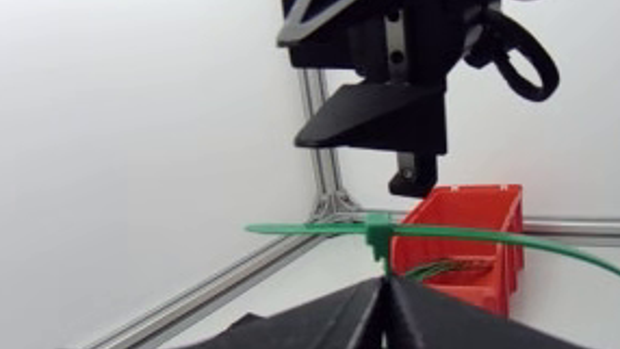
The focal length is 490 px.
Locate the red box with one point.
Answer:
(460, 222)

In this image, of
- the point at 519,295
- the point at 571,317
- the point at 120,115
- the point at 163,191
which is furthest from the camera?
the point at 163,191

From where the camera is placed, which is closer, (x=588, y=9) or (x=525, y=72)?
(x=588, y=9)

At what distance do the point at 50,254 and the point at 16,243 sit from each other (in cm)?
5.4

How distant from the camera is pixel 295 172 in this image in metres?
0.989

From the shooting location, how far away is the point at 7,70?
1.771ft

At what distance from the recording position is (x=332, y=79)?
969 millimetres

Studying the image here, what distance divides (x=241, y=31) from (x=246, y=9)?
0.045 meters

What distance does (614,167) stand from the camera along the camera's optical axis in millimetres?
685

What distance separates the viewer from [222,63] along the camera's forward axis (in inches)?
32.90

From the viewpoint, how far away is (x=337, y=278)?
0.807m

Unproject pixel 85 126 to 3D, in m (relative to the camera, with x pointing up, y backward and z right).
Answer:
(0.063, -0.639, -0.317)

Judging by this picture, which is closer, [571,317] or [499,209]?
[571,317]

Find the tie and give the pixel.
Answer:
[579, 256]

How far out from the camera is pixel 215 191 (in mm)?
832

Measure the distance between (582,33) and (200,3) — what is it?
62.9 cm

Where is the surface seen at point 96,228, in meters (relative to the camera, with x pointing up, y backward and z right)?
(-0.078, -0.655, -0.307)

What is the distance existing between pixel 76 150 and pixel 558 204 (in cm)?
76.3

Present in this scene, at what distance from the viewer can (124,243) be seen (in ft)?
2.272
